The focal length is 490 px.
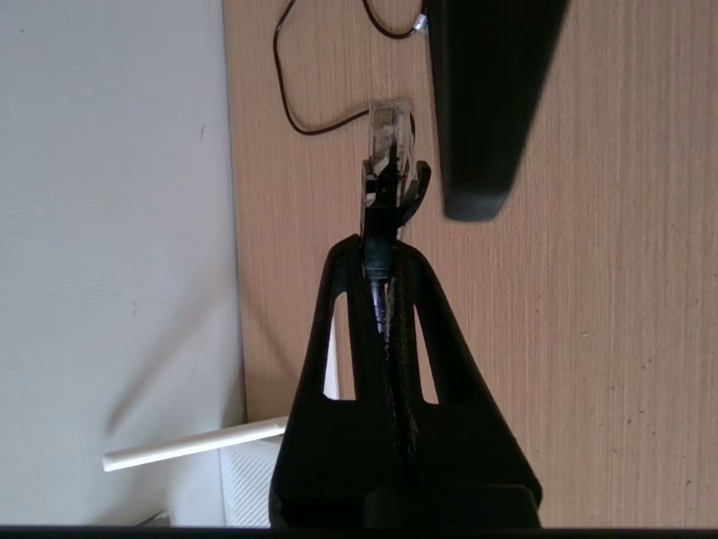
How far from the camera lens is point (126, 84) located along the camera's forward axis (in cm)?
40.7

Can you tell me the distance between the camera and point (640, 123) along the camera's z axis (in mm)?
302

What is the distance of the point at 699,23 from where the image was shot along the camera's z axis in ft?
0.936

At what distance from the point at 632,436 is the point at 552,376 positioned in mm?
57

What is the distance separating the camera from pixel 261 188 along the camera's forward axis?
476 mm

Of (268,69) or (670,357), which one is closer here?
(670,357)

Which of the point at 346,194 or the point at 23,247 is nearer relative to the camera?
the point at 23,247

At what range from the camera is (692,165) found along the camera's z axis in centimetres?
28.9

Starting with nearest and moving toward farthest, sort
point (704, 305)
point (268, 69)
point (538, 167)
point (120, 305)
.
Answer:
point (704, 305) → point (538, 167) → point (120, 305) → point (268, 69)

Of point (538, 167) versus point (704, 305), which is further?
point (538, 167)

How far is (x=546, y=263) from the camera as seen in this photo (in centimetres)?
33.5

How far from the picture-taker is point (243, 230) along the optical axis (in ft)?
1.616

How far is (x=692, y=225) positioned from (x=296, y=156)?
30.6cm

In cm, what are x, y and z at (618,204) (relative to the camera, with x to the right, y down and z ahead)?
(16.0, -4.0, 30.9)

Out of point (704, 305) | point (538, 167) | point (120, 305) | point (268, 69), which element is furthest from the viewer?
point (268, 69)

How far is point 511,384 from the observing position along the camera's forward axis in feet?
1.162

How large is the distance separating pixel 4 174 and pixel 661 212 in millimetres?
431

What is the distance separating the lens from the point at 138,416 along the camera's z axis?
41.4cm

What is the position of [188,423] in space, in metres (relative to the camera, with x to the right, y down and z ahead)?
(-0.163, 0.147, 0.457)

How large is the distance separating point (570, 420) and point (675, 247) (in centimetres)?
12.9

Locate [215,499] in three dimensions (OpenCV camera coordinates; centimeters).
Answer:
(-14.5, 23.3, 48.3)

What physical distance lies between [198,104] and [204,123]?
19 millimetres
